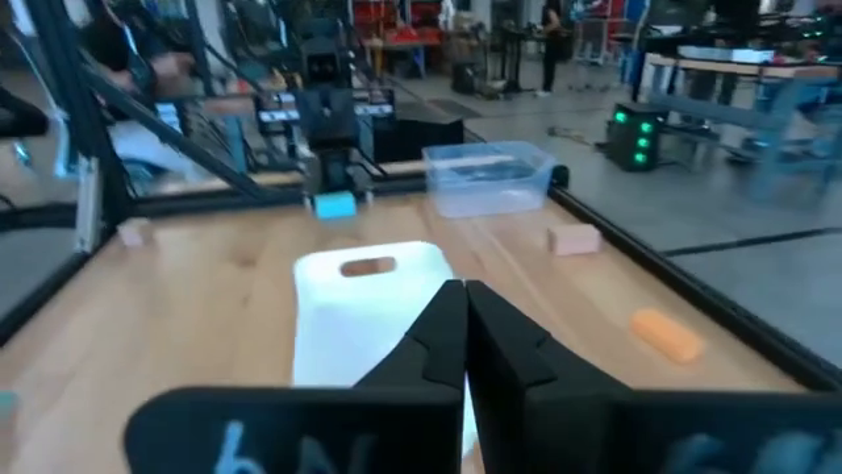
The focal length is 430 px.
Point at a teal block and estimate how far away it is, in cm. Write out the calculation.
Position in the image: (334, 206)
Edge pixels: (313, 208), (355, 203)
Size in the image = sqrt((355 - 313)**2 + (208 - 203)**2) = 42 px
Physical size ~ 6.9 cm
Distance from the camera = focal length * physical size / size in the image = 430 * 6.9 / 42 = 70.6 cm
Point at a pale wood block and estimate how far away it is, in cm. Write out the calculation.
Position in the image: (574, 238)
Edge pixels: (547, 241), (600, 238)
Size in the image = sqrt((600 - 547)**2 + (241 - 238)**2) = 53 px
Physical size ~ 7.2 cm
Distance from the camera = focal length * physical size / size in the image = 430 * 7.2 / 53 = 58.4 cm
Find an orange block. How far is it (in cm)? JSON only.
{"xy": [655, 328], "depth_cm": 41.6}
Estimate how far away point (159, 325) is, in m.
0.46
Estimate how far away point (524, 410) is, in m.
0.06
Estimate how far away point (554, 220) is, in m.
0.67
